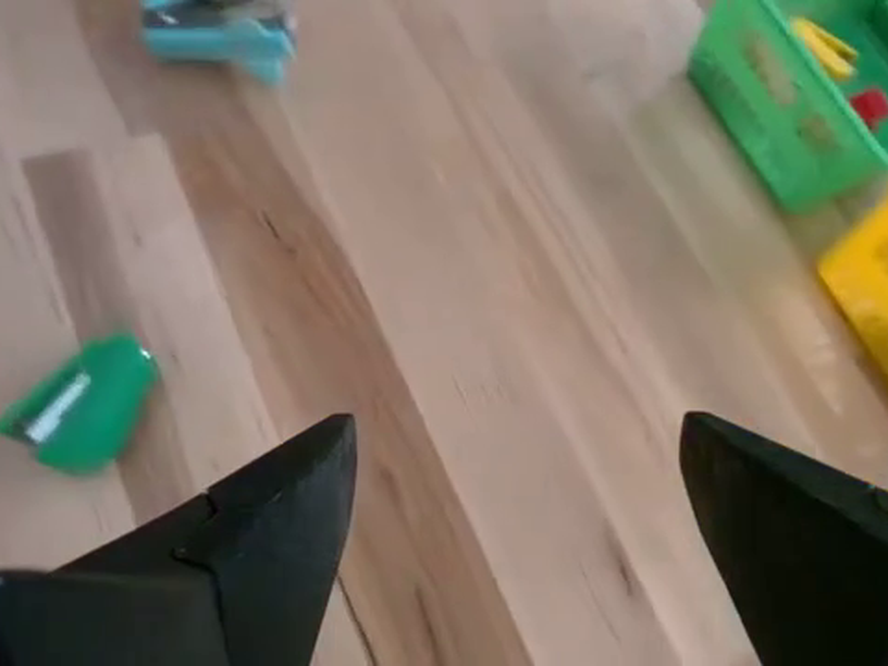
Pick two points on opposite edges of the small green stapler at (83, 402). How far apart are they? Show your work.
Actual size ≈ 2.8 cm
Edge pixels: (56, 369), (122, 449)
Size in pixels = √((122 − 56)² + (449 − 369)²) = 104 px
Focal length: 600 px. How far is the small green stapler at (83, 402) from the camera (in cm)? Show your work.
Depth = focal length × actual size / size in pixels = 600 × 2.8 / 104 = 16.2 cm
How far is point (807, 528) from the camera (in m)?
0.07
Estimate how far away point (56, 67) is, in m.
0.21
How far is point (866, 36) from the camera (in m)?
0.32
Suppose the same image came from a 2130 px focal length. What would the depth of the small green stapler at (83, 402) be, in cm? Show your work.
Depth = focal length × actual size / size in pixels = 2130 × 2.8 / 104 = 57.3 cm
